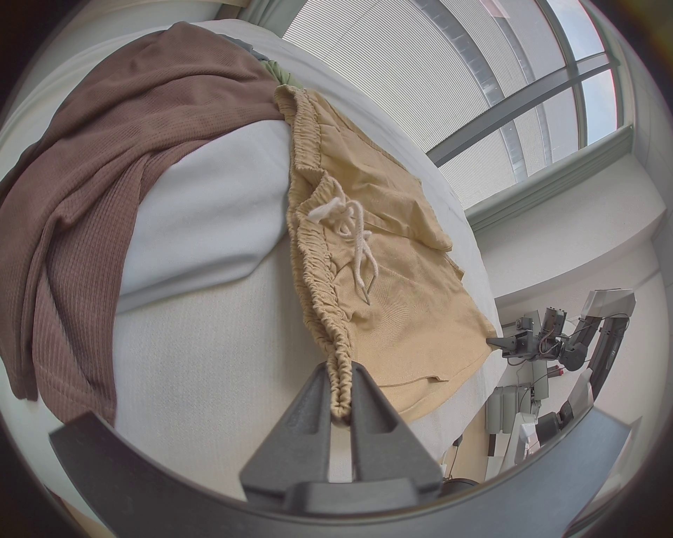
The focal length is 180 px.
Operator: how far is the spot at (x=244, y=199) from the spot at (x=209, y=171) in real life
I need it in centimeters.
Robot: 3.1 cm
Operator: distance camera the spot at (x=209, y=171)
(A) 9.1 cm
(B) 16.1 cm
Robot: (A)
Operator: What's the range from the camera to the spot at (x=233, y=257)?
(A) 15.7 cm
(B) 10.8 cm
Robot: (B)
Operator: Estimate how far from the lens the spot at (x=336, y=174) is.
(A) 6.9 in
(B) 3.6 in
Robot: (A)
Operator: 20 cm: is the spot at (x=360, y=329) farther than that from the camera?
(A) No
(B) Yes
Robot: (A)
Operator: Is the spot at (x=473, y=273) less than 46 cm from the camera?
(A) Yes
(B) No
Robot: (B)
